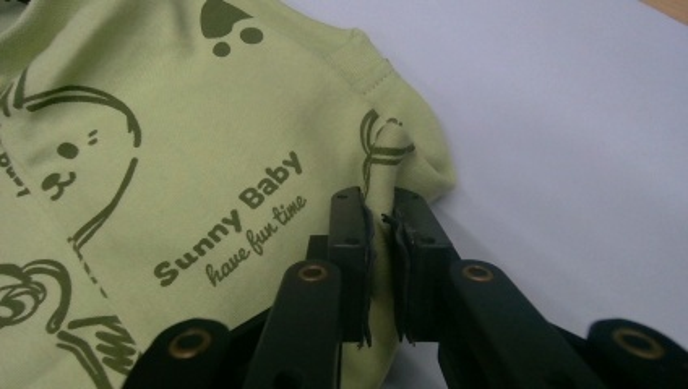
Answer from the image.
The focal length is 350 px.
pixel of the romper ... (x=163, y=122)
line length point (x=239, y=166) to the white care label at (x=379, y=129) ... not in frame
